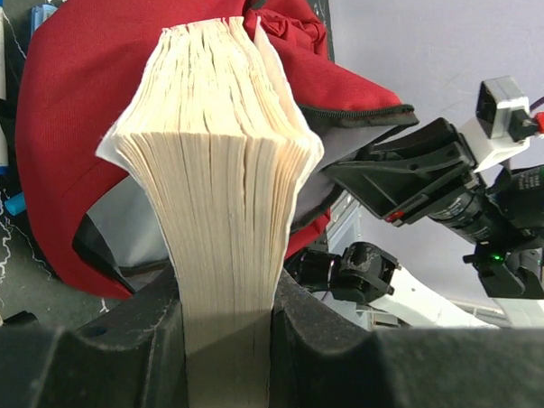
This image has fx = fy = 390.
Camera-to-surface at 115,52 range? 0.221 m
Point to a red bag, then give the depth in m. 84,78, 0.211 m
